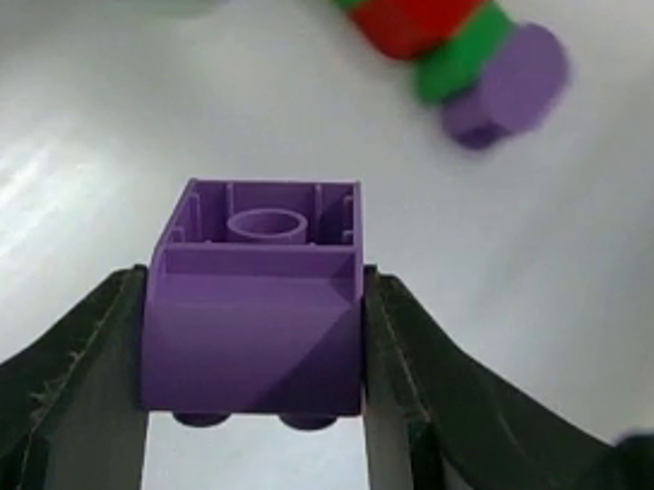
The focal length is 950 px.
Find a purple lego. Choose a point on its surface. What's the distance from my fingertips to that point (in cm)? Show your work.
Where the fingertips would meet: at (254, 293), depth ≈ 14.9 cm
Purple lego: at (520, 85), depth ≈ 43.5 cm
Forward = object depth − fingertip depth = 43.5 − 14.9 = 28.6 cm
Right of the fingertips ≈ 11.0 cm
Down from the fingertips ≈ -6.0 cm
Total distance = √(forward² + right² + down²) = √(28.6² + 11.0² + (-6.0)²) = 31.2 cm
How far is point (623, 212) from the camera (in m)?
0.488
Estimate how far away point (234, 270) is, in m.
0.142
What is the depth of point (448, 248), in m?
0.431
